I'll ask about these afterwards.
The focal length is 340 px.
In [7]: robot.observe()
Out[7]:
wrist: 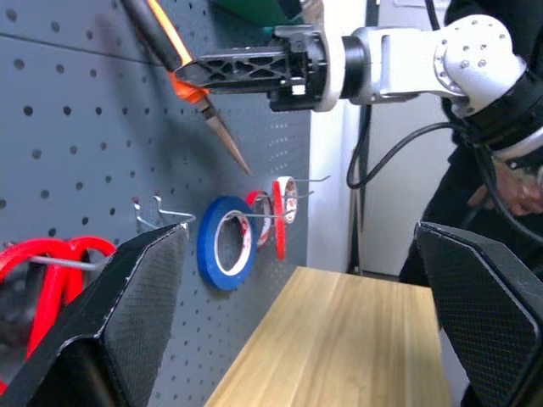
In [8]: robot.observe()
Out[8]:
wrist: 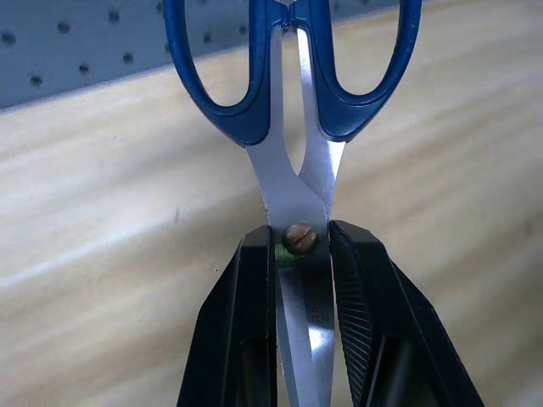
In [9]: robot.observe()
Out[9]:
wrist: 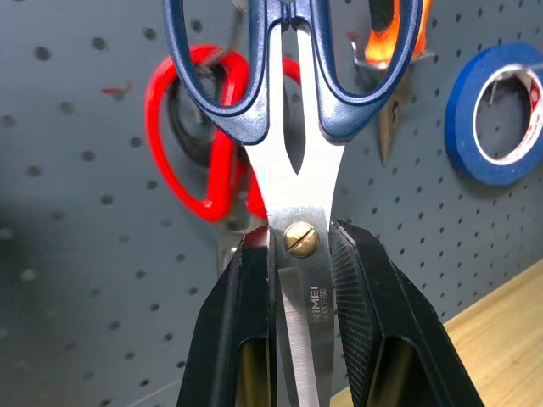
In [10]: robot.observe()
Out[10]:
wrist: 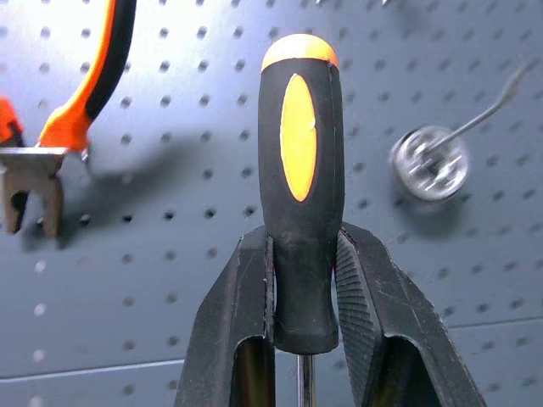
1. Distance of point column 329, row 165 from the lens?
8.5 cm.
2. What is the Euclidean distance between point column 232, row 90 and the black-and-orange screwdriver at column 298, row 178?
Best guess: 16.9 cm.
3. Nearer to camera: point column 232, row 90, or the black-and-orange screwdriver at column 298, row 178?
The black-and-orange screwdriver at column 298, row 178, by the look of it.
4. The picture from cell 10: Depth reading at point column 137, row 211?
Point column 137, row 211 sits about 21.0 cm away.
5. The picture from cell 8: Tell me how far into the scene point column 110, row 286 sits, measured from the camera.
That's 14.4 cm.
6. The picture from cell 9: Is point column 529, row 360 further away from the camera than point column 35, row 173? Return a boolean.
True
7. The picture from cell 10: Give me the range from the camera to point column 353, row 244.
It's about 8.2 cm away.
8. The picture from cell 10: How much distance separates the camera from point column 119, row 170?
The camera is 21.2 cm from point column 119, row 170.
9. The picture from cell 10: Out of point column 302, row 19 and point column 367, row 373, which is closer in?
The nearer one is point column 367, row 373.
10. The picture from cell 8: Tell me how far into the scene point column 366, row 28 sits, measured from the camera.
I'd say 25.0 cm.
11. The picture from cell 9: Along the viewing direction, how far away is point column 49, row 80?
Around 16.6 cm.
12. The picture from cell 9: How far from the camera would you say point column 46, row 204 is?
About 17.9 cm from the camera.
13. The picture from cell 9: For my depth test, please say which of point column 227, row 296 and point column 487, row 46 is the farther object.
Point column 487, row 46 is the more distant one.
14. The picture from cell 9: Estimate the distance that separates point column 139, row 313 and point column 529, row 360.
Best guess: 32.3 cm.
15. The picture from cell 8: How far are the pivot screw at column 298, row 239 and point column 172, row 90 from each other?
Around 14.6 cm.
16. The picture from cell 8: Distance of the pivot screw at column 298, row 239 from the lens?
Somewhere near 9.6 cm.
